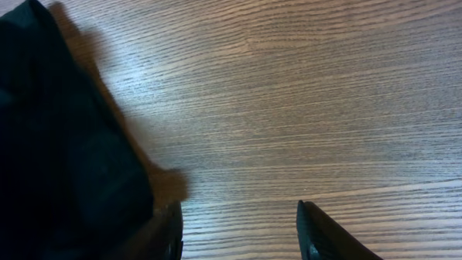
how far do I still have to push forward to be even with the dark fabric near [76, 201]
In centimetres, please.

10.4cm.

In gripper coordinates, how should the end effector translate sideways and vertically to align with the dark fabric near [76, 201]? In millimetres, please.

156mm to the left and 92mm down.

